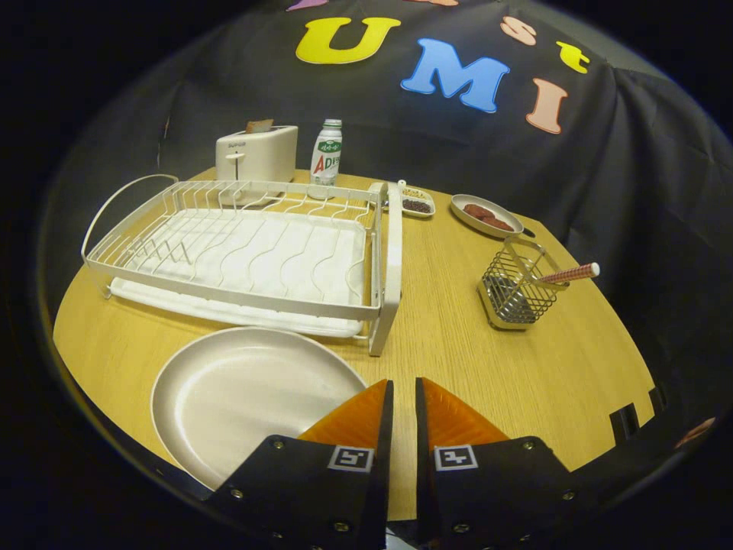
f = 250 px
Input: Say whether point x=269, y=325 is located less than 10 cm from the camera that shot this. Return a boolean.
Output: False
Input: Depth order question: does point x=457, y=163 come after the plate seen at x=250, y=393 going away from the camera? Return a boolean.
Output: True
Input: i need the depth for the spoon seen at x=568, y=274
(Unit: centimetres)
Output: Around 18.5 cm.
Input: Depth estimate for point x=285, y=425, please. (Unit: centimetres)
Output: Point x=285, y=425 sits about 15.6 cm away.
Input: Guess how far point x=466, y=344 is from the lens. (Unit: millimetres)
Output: It's about 249 mm away.
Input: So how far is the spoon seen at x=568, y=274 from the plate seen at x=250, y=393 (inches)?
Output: Just about 12.5 in.
